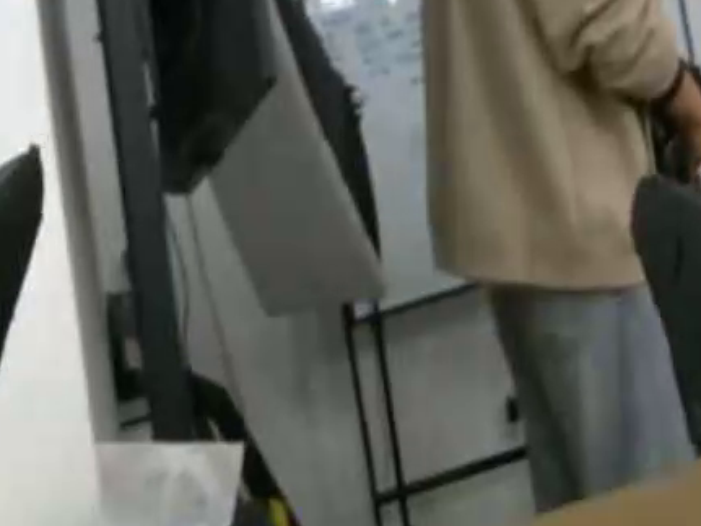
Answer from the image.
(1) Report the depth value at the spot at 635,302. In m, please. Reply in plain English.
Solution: The spot at 635,302 lies at roughly 1.289 m from the camera.
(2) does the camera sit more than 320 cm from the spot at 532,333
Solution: Nope.
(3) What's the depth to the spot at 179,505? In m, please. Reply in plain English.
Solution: In camera coordinates, the spot at 179,505 has a depth of 0.681 m.
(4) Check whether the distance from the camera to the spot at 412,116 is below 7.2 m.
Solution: Yep.
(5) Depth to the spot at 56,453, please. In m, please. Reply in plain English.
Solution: The range from the camera to the spot at 56,453 is 0.774 m.
